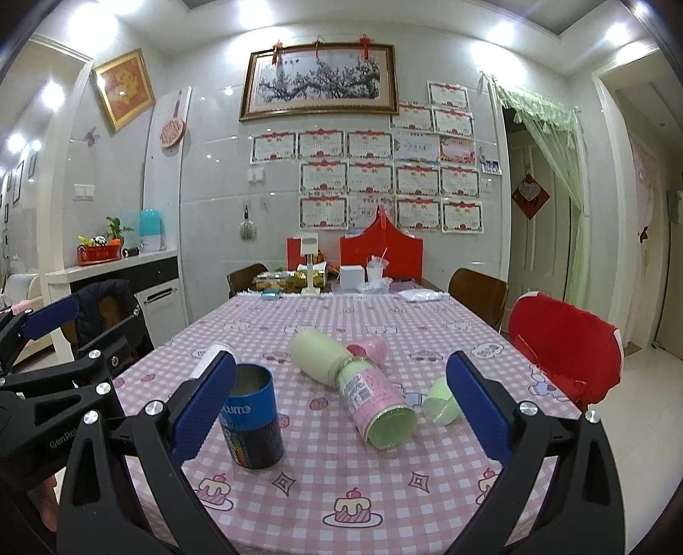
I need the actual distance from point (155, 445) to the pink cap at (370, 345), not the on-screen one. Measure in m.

0.43 metres

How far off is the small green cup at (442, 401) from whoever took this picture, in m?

0.29 metres

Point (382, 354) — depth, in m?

0.46 metres

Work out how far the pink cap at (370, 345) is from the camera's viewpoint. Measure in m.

0.45 metres

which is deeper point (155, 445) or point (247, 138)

point (247, 138)

